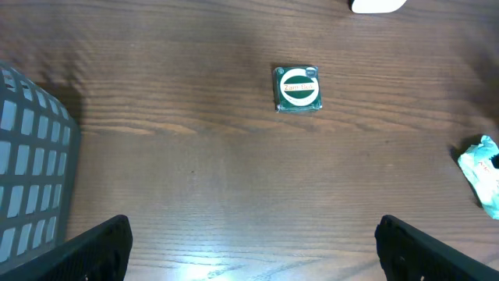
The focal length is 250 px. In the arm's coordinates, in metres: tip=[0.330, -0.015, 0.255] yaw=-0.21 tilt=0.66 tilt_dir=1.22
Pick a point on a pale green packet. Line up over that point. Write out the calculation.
Pale green packet: pixel (475, 163)
Spot straight below the gripper: (229, 201)
Offset right in the picture ≈ 0.355 m
Offset up in the picture ≈ 0.055 m
Picture right, in the arm's axes = (cos(yaw), sin(yaw)) = (cos(-0.21), sin(-0.21)) = (0.978, -0.208)
Picture up, in the arm's axes = (-sin(yaw), cos(yaw)) = (0.208, 0.978)
Move = offset right × picture right + offset up × picture up = 0.355 × (0.978, -0.208) + 0.055 × (0.208, 0.978) = (0.359, -0.020) m
Target = tip + move = (0.330, -0.015) + (0.359, -0.020) = (0.689, -0.035) m
Distance to move = √(0.359² + (-0.020)²) = 0.360 m
Lined up already (within 0.02 m)? 0.360 ≥ 0.02, so no
